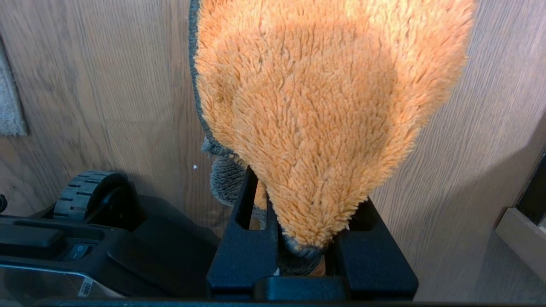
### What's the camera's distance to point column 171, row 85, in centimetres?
43.7

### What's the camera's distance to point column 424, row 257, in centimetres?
53.2

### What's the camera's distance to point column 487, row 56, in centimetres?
37.2

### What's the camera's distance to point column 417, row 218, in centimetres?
49.1

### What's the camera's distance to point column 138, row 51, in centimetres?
41.8

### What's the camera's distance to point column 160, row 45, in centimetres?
40.9

